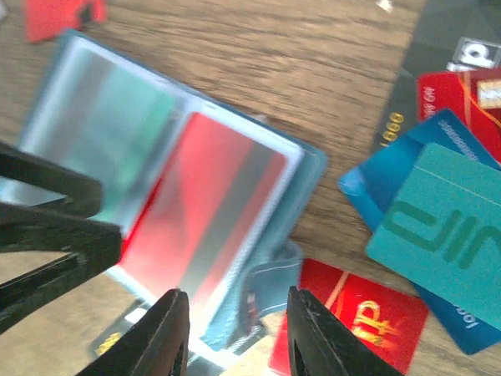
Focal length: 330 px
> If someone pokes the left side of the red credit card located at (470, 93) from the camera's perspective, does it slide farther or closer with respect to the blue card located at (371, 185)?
Farther
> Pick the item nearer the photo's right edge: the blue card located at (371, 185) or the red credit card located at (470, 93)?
The red credit card
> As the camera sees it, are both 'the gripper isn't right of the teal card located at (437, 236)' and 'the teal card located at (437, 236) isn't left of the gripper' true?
Yes
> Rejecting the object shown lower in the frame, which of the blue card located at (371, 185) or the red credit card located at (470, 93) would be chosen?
The red credit card
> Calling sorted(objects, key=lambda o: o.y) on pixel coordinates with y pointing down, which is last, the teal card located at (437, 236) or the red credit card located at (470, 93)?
The teal card
